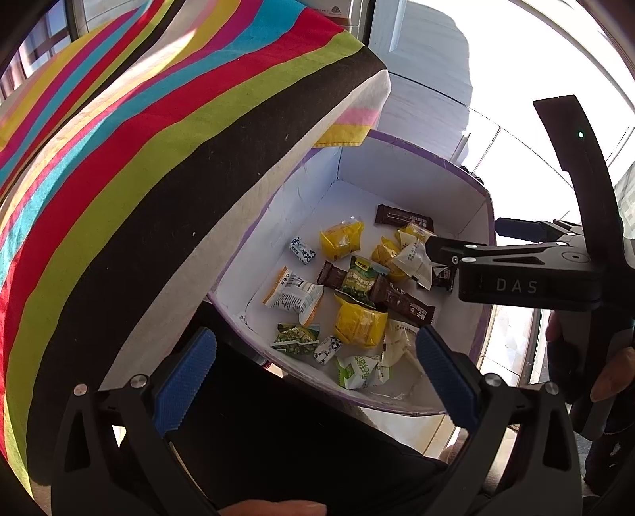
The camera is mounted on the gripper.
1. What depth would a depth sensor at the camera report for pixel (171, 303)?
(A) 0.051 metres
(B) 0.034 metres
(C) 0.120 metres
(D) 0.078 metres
C
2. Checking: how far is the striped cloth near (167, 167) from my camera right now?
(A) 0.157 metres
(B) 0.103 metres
B
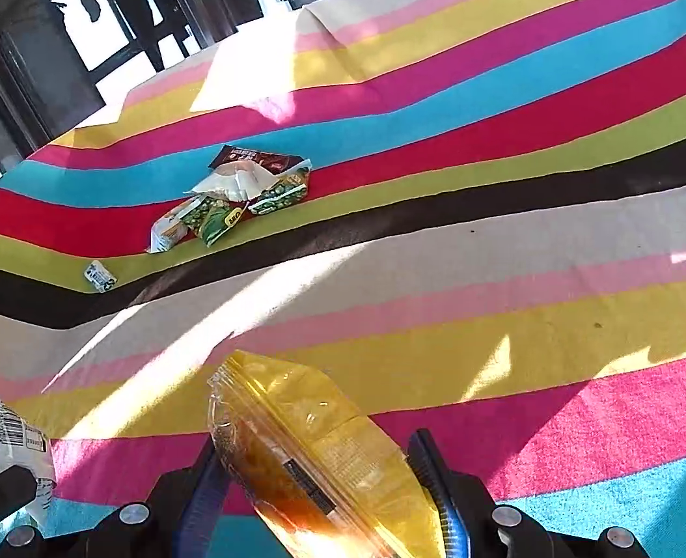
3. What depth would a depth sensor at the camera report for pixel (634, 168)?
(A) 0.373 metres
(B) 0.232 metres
B
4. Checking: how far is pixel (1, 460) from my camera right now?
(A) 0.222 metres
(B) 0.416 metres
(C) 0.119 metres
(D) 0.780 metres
C
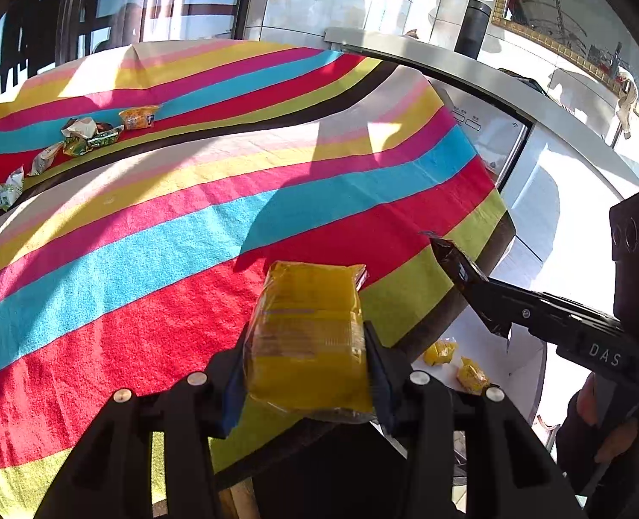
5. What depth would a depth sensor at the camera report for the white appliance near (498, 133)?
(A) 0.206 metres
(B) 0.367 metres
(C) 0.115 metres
B
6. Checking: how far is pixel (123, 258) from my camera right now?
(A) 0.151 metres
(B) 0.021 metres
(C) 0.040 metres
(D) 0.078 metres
A
